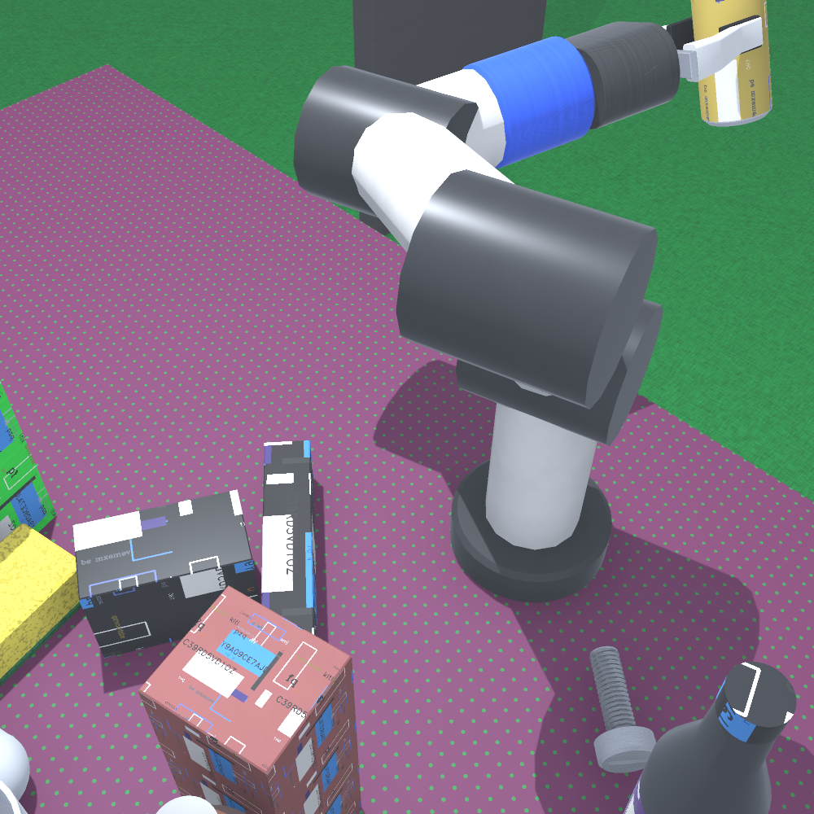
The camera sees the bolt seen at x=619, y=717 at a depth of 63.4 cm.
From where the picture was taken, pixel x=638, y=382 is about 62.2 cm away.
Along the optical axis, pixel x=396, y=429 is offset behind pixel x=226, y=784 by 34.0 cm.
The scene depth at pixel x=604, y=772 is 63.7 cm.
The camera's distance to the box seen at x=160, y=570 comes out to 64.5 cm.
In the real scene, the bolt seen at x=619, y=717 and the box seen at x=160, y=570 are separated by 30.8 cm, point to point.
